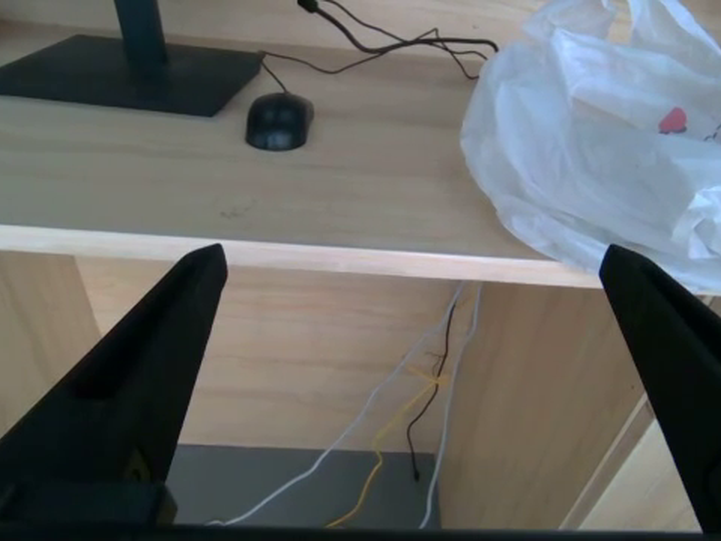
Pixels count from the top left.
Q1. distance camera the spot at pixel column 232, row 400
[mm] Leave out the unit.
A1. 1085

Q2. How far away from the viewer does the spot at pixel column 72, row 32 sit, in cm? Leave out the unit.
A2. 63.0

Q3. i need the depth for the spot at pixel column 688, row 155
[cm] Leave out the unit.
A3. 23.1

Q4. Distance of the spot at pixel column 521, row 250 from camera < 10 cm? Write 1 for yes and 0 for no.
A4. 0

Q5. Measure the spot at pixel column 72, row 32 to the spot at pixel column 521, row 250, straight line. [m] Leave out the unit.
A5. 0.637

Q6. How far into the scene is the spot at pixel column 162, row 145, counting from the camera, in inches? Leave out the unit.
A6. 15.3

